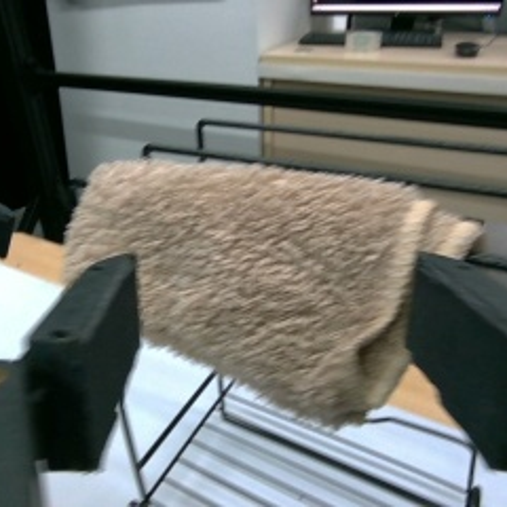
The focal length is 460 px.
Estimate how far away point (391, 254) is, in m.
0.13
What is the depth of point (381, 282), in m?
0.13
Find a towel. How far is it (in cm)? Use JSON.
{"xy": [275, 248], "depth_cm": 13.8}
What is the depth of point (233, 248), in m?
0.14
